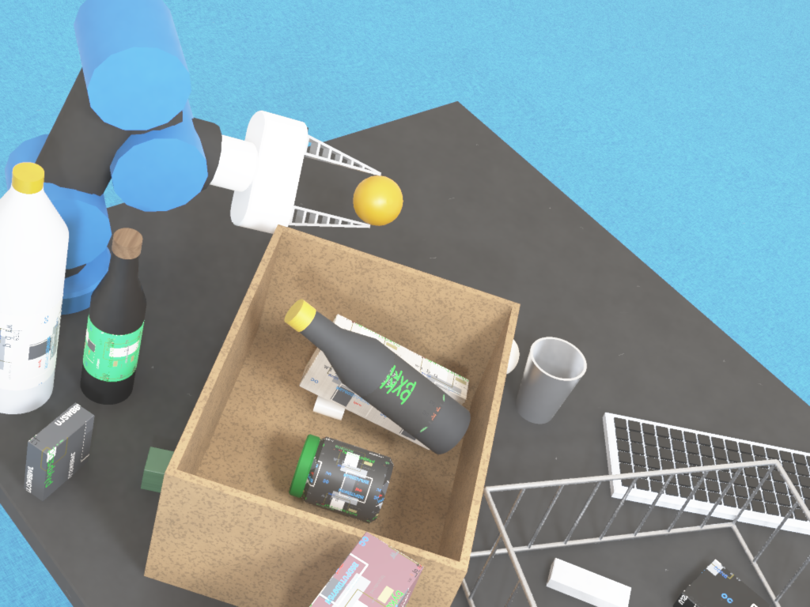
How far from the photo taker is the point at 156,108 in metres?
1.395

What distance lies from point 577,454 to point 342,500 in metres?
0.352

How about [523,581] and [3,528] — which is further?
[3,528]

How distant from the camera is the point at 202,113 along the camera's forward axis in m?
3.281

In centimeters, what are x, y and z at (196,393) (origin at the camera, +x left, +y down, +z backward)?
(24.6, 10.6, -152.6)

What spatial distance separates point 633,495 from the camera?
61.75 inches

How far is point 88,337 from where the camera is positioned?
56.17 inches

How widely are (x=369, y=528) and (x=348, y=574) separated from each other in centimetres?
30.7

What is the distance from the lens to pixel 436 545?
1.450 meters

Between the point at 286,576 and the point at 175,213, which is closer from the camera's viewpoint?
the point at 286,576

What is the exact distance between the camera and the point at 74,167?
56.91 inches

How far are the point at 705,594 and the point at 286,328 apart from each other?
1.934 feet

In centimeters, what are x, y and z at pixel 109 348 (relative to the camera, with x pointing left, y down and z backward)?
(32.3, 5.0, -141.7)

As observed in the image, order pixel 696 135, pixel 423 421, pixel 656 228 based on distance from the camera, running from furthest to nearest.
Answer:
1. pixel 696 135
2. pixel 656 228
3. pixel 423 421

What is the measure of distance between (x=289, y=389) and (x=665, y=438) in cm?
48.4

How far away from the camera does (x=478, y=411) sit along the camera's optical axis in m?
1.503

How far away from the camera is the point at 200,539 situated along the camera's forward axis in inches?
50.13
